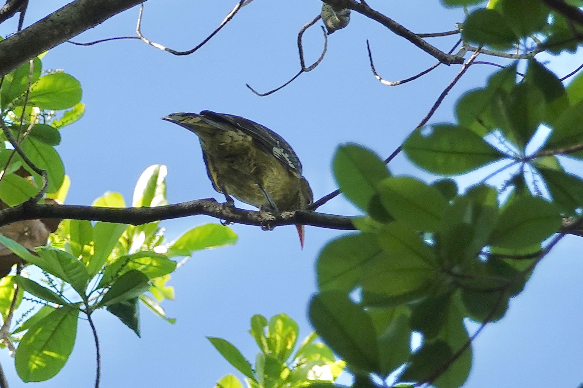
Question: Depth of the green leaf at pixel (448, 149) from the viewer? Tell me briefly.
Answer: Approximately 91.7 cm.

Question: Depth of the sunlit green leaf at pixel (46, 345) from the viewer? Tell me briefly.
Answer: Approximately 128.2 cm.

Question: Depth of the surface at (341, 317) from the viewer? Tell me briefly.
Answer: Approximately 86.1 cm.

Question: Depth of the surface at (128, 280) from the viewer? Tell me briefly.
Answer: Approximately 122.7 cm.

